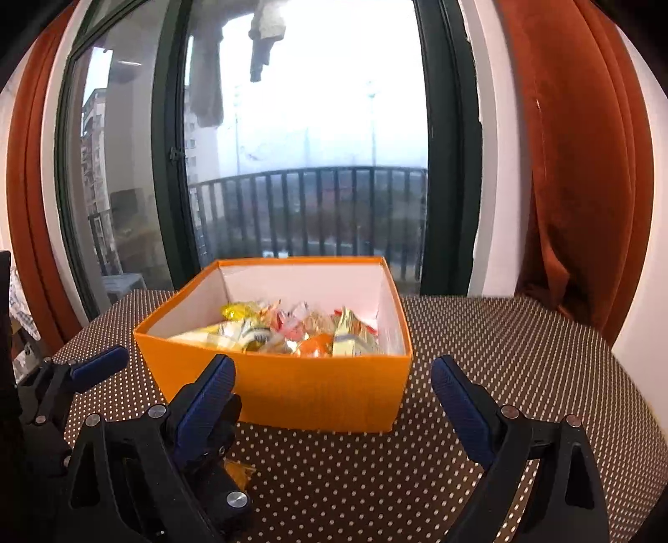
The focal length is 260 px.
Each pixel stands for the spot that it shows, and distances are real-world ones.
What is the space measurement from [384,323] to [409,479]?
0.684ft

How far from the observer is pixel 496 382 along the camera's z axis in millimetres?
286

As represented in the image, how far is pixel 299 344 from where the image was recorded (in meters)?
0.259

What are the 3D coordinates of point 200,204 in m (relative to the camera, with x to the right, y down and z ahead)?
(-0.403, -0.253, 0.685)

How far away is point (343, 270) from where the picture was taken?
1.361ft

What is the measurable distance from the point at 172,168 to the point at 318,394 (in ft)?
2.417

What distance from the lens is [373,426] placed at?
0.238 metres

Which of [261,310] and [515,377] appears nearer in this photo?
[515,377]

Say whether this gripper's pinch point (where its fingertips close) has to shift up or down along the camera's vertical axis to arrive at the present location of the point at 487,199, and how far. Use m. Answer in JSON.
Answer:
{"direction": "up", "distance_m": 0.238}

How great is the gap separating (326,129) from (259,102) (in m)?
0.206

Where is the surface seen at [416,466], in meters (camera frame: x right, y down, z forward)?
(0.085, 0.180, 0.200)

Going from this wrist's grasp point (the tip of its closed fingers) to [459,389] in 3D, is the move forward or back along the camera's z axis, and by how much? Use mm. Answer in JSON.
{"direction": "back", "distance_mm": 47}

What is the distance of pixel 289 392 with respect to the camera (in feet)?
0.718

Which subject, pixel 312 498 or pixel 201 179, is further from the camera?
pixel 201 179

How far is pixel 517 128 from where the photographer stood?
366mm

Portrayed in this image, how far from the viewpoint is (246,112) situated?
1.815 feet

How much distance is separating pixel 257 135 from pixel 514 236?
69.3 centimetres

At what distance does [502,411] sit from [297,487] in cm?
21.2

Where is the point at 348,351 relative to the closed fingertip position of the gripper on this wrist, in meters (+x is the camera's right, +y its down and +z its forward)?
(0.015, 0.027, 0.117)

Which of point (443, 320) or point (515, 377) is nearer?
point (515, 377)

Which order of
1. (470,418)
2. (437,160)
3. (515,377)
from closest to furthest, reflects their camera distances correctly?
(470,418)
(515,377)
(437,160)

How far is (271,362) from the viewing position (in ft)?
0.665

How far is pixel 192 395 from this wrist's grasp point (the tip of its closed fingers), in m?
0.074

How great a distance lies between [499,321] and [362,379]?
0.356 meters

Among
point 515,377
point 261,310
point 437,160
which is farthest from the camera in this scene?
point 437,160

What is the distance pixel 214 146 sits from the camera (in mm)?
601

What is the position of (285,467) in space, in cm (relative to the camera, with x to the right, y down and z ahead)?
(-4.7, 18.1, 20.8)
